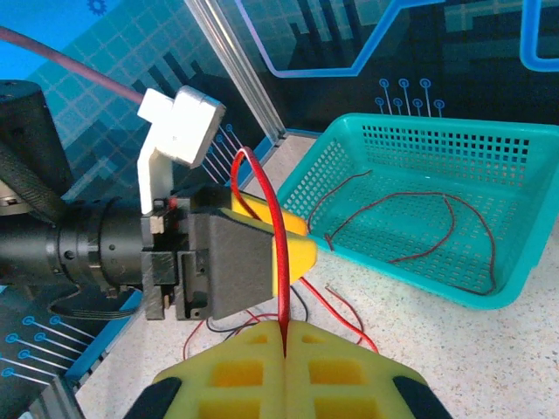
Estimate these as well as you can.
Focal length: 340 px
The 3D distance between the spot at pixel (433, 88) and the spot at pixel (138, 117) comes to 532mm.
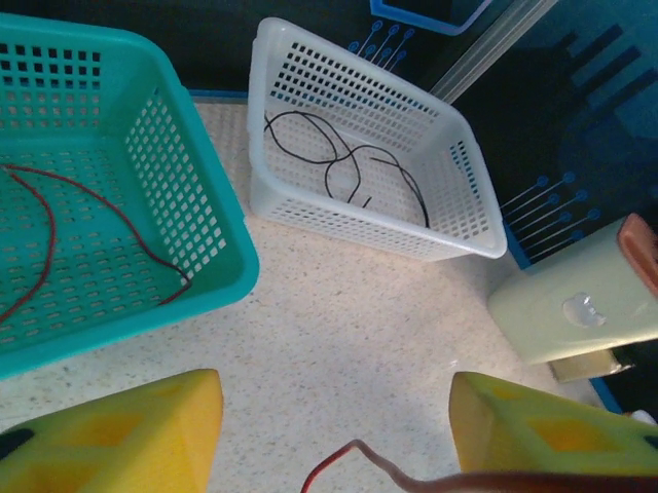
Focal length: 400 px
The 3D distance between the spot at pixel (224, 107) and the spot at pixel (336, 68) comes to 157mm.
